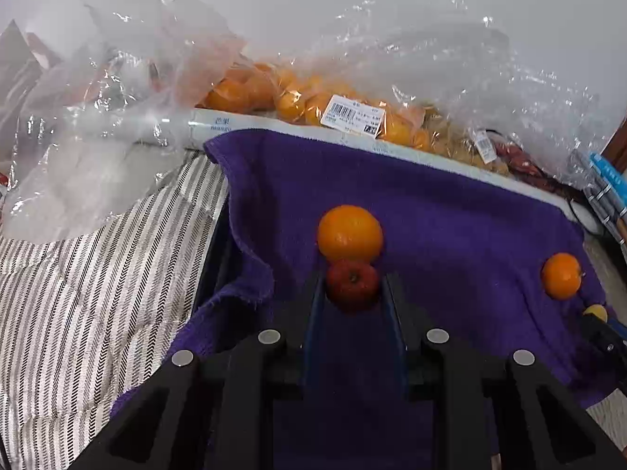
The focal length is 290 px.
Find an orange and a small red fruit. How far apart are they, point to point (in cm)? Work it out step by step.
Orange: pixel (349, 233), depth ≈ 16.3 cm
Small red fruit: pixel (352, 284), depth ≈ 11.2 cm
Offset across the image ≈ 1.6 cm
Depth offset = 16.3 - 11.2 = 5.1 cm
Straight-line distance = sqrt(offset across the image^2 + depth offset^2) = sqrt(1.6^2 + 5.1^2) = 5.3 cm
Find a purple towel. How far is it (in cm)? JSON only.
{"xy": [469, 246], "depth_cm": 22.4}
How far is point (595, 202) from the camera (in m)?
0.303
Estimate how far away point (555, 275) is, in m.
0.198
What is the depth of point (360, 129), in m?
0.271
